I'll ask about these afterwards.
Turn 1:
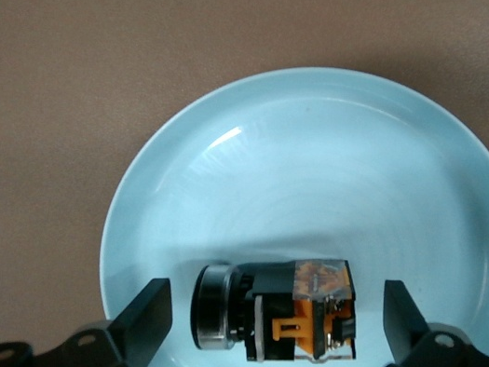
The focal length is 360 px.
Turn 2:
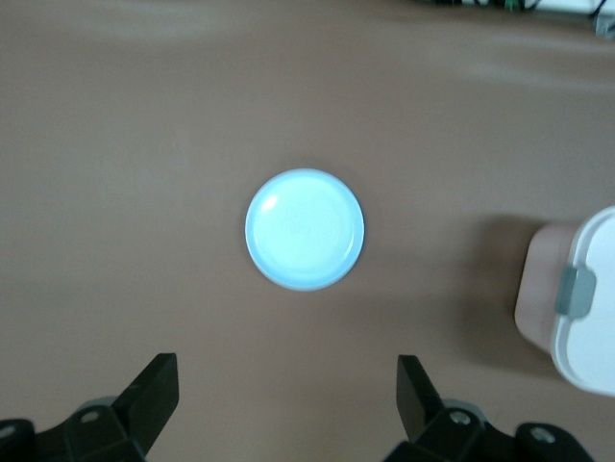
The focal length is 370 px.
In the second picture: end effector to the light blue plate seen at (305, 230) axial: 17.2 in
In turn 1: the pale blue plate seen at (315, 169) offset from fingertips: right: 0.7 in, up: 2.3 in, forward: 0.1 in
